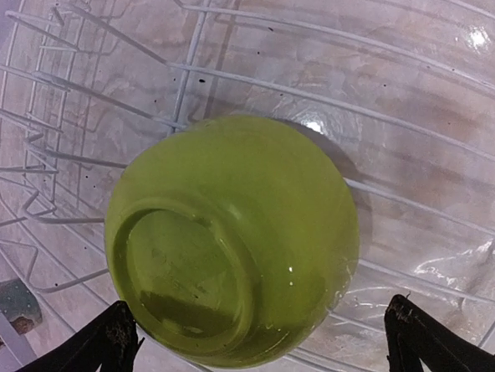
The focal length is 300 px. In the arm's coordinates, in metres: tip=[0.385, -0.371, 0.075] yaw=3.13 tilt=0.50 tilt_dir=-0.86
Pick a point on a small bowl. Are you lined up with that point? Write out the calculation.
Small bowl: at (232, 223)
Going straight down, the gripper lands at: (258, 318)
Error right in the image ≈ -0.002 m
Error up in the image ≈ 0.039 m
Image right, in the arm's axes = (cos(yaw), sin(yaw)) = (cos(3.13), sin(3.13)) = (-1.000, 0.012)
Image up, in the arm's axes = (-sin(yaw), cos(yaw)) = (-0.012, -1.000)
Move = error right * image right + error up * image up = -0.002 * (-1.000, 0.012) + 0.039 * (-0.012, -1.000) = (0.002, -0.039) m
Goal = tip + move = (0.385, -0.371) + (0.002, -0.039) = (0.387, -0.410) m
Length of the move = sqrt(0.002^2 + (-0.039)^2) = 0.039 m
Lined up (within 0.02 m)? 0.039 >= 0.02, so no
